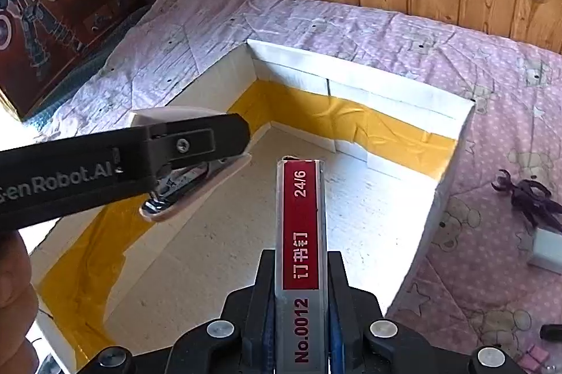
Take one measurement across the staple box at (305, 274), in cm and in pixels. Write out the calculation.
Actual size ≈ 1.4 cm
Edge pixels: (275, 274), (325, 274)
Apparent size = 325 - 275 = 50 px
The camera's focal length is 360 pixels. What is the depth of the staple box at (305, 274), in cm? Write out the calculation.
Depth = focal length × actual size / apparent size = 360 × 1.4 / 50 = 10.1 cm
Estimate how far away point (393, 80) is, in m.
0.261
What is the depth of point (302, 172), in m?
0.111
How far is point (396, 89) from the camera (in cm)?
26.5
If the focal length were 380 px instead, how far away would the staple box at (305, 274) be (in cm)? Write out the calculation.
Depth = focal length × actual size / apparent size = 380 × 1.4 / 50 = 10.6 cm
